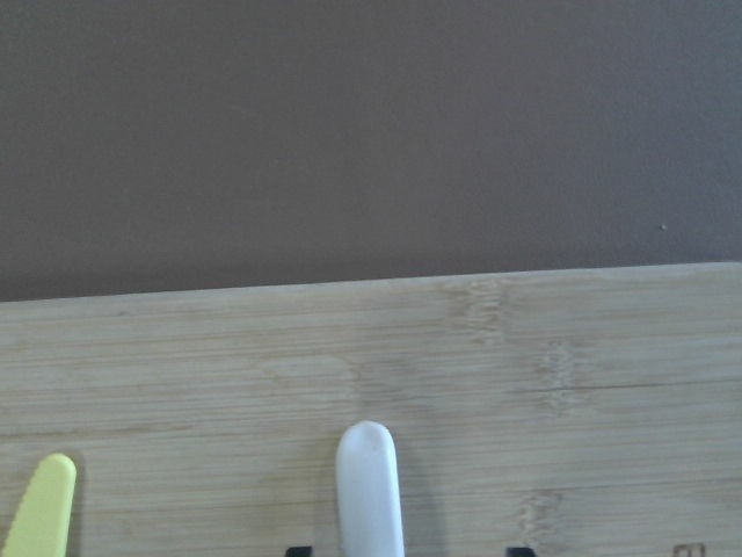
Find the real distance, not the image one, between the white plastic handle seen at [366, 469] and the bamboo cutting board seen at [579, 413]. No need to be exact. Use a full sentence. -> From the white plastic handle seen at [366, 469] to the bamboo cutting board seen at [579, 413] it is 6 centimeters.
